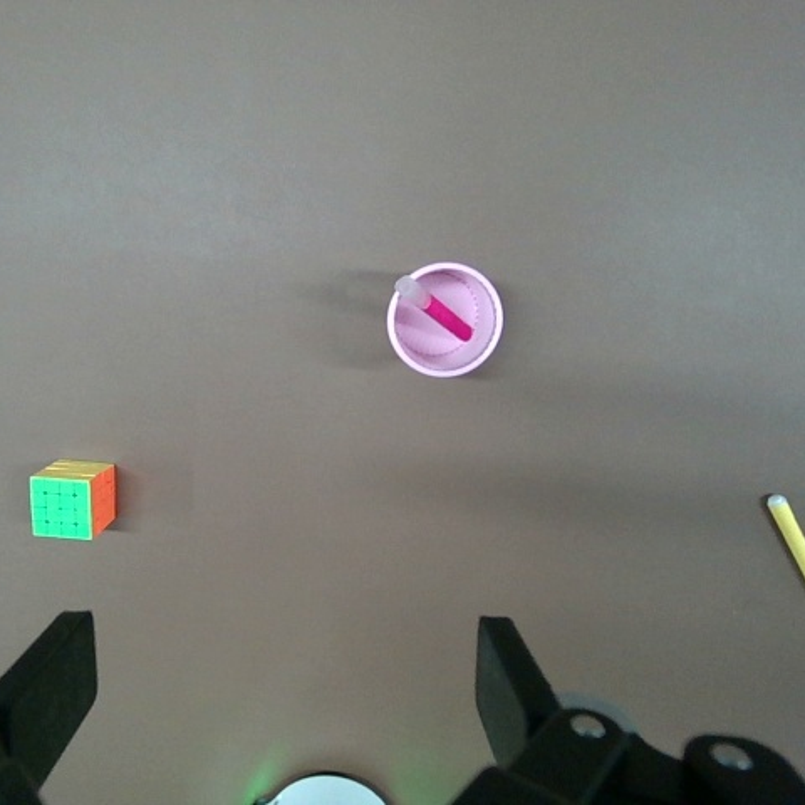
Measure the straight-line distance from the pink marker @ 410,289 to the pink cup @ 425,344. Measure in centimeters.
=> 11.8 cm
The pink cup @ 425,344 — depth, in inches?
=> 23.9 in
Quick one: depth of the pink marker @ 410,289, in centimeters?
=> 49.8 cm
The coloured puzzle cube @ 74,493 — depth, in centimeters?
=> 60.6 cm
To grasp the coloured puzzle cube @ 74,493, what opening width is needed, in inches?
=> 3.0 in
